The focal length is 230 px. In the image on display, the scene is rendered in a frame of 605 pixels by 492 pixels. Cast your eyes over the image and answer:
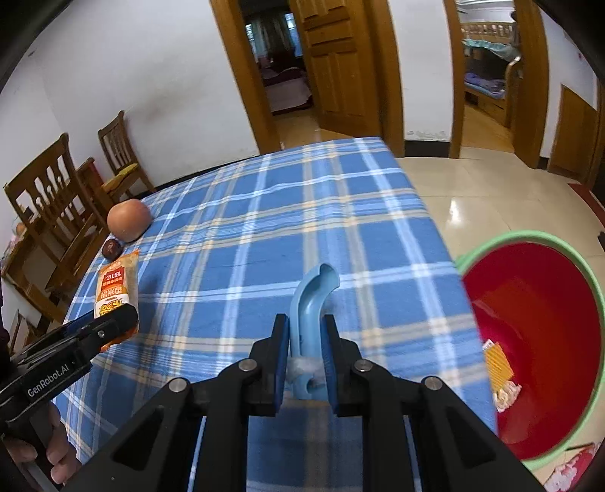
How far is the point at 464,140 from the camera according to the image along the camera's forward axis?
145.3cm

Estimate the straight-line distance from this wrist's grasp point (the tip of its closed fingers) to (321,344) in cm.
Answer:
1.9

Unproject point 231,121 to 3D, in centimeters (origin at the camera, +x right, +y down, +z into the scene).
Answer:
(-47.1, -93.0, 127.3)

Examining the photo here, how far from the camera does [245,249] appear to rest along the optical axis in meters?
0.22

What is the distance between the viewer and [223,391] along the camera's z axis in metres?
0.06

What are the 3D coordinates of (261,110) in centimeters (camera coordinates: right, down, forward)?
(-26.5, -95.9, 121.6)

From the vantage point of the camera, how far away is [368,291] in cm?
16.3

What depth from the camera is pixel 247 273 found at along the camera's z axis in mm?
200

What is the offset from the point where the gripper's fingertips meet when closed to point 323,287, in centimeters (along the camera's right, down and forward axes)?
(1.1, -2.3, 0.3)

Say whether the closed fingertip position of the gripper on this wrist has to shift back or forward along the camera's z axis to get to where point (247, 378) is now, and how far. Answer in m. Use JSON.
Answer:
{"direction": "back", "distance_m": 0.058}

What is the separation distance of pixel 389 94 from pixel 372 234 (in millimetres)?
1357

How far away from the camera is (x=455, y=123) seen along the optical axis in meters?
1.08

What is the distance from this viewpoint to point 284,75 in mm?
2600

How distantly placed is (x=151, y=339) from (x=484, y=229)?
1.23m

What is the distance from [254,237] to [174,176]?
72.62 inches

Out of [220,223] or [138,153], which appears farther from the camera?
[138,153]

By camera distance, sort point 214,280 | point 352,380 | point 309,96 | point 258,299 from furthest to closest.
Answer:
point 309,96 → point 214,280 → point 258,299 → point 352,380

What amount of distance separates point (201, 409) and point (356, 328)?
0.363 ft

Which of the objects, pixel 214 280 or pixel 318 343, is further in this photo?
pixel 214 280

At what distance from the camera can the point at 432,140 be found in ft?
3.99

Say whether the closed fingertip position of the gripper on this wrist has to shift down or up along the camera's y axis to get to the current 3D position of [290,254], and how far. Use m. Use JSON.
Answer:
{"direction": "up", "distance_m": 0.044}

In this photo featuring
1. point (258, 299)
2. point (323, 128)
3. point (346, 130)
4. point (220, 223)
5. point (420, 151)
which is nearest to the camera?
point (258, 299)

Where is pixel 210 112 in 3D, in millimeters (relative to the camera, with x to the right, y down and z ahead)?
(-616, -997, 1210)

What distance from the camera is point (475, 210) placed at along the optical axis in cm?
93.3

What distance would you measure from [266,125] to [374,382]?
1.59m

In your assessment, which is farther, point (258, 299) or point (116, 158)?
point (116, 158)

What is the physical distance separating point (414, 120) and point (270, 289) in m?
1.51
